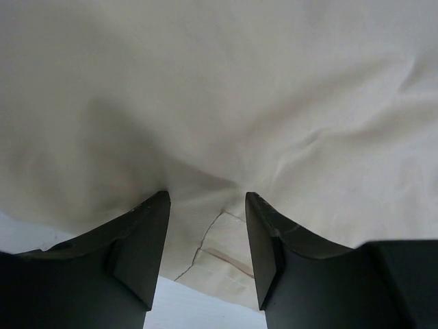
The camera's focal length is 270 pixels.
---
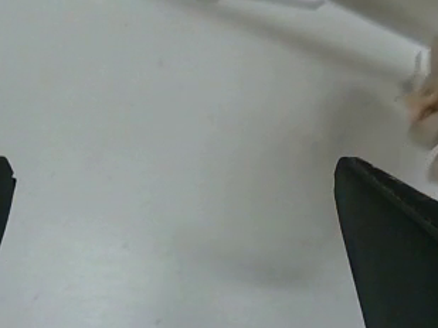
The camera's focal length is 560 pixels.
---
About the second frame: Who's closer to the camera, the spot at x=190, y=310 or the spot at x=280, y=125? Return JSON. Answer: {"result": "spot at x=190, y=310"}
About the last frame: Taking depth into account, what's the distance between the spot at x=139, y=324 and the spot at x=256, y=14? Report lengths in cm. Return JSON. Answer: {"result_cm": 40.8}
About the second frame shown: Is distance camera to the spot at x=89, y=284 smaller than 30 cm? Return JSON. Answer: {"result": false}
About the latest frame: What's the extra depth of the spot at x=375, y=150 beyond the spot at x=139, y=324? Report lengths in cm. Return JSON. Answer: {"result_cm": 22.3}
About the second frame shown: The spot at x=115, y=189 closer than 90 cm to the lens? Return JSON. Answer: {"result": true}
